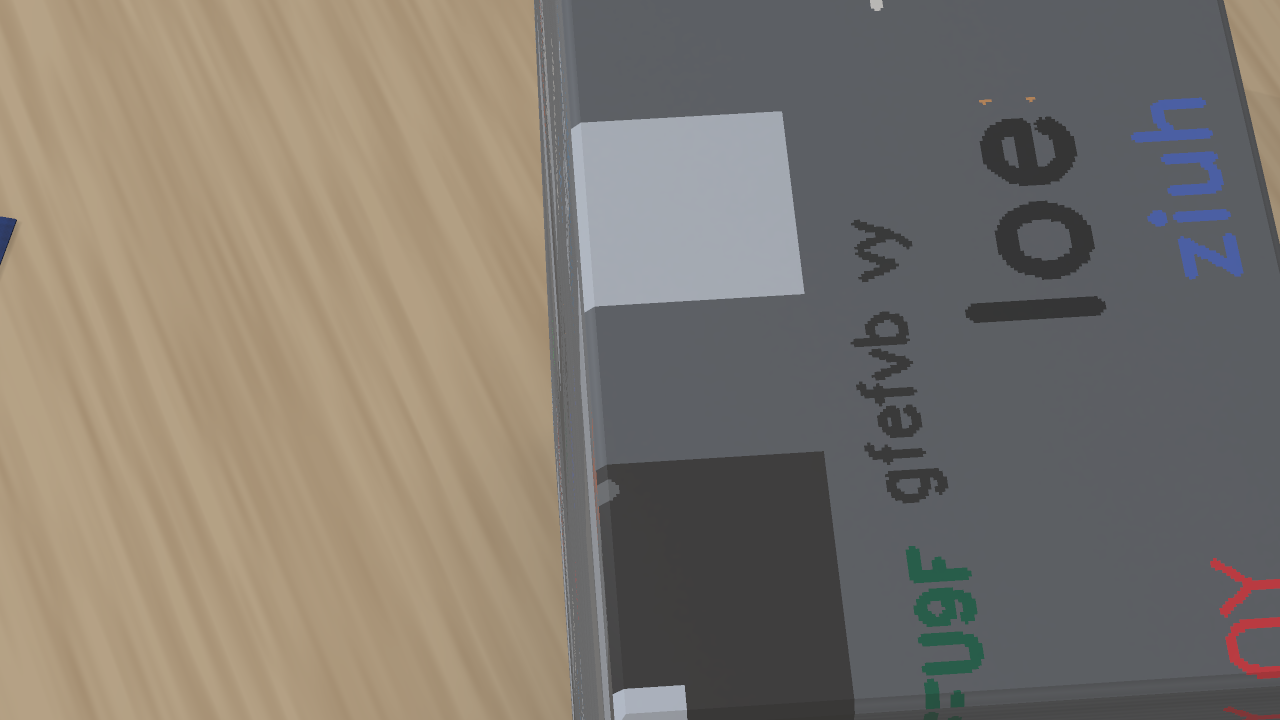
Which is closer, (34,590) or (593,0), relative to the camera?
(593,0)

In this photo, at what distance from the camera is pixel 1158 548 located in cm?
20.1

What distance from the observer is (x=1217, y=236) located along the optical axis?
0.704 feet

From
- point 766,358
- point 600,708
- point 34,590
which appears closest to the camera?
point 766,358

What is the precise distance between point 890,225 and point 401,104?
38.8 centimetres

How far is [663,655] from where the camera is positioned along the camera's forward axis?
19.6 centimetres

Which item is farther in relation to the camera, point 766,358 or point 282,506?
point 282,506

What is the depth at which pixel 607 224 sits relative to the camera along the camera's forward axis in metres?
0.215

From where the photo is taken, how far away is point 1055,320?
21.1 cm

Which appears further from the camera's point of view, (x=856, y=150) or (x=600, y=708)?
(x=600, y=708)

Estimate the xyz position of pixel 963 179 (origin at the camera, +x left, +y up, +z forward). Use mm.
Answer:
(-25, 14, 217)

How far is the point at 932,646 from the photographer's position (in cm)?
19.7

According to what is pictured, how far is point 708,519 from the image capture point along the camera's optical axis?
0.202 metres

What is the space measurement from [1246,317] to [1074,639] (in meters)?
0.031

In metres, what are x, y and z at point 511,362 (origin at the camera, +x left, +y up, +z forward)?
(0.026, -0.001, 0.560)

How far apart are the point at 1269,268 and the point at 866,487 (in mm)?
37

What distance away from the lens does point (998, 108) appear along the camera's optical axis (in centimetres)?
22.1

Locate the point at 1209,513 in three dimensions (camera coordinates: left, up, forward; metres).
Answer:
(-0.042, -0.011, 0.202)

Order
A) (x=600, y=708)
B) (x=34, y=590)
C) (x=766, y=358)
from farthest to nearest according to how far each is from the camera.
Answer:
(x=34, y=590)
(x=600, y=708)
(x=766, y=358)

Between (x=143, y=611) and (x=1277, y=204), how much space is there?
248mm

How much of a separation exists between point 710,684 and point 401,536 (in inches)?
13.73

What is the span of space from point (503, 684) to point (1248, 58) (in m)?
0.217

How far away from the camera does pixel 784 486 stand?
0.666 ft
